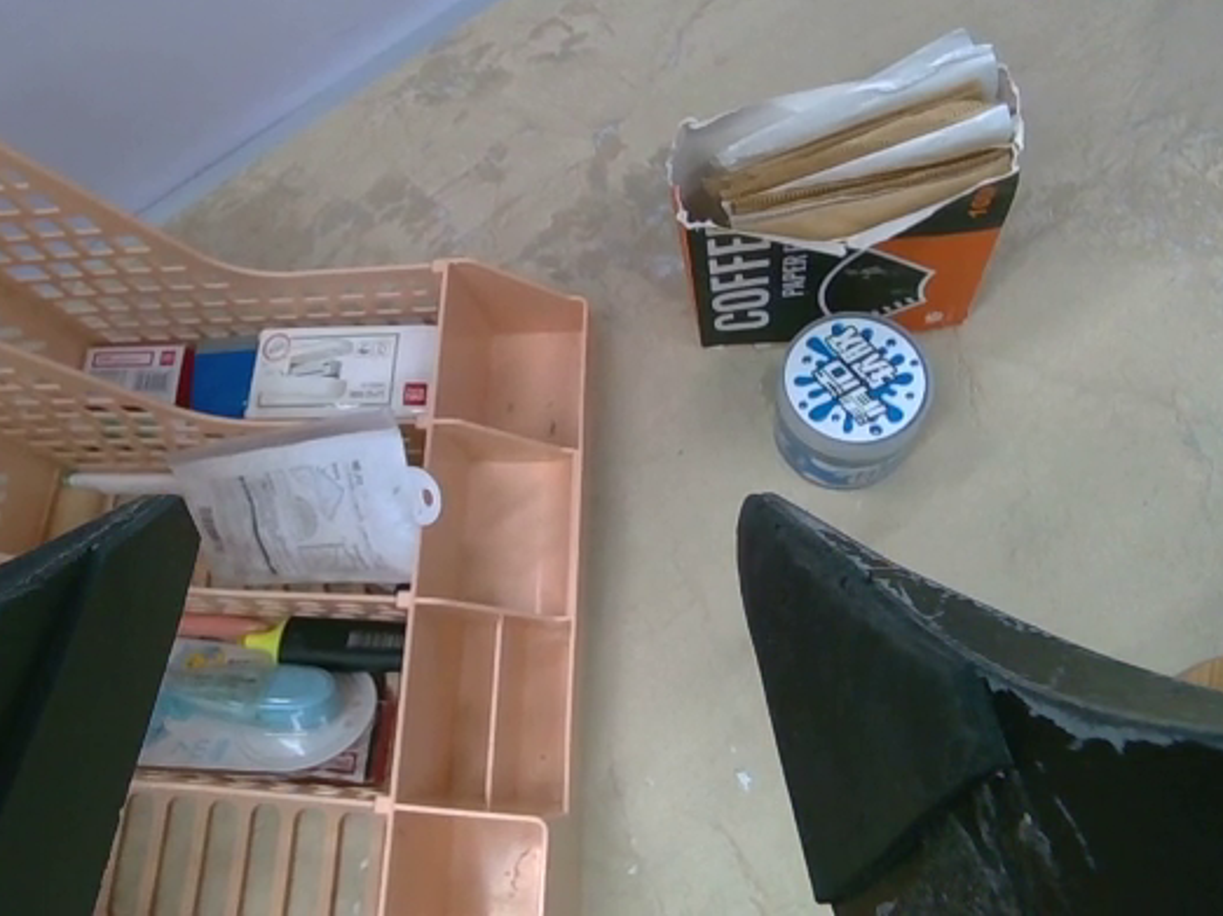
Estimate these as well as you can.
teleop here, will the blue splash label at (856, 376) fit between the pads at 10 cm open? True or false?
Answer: True
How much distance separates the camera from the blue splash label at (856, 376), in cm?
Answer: 40 cm
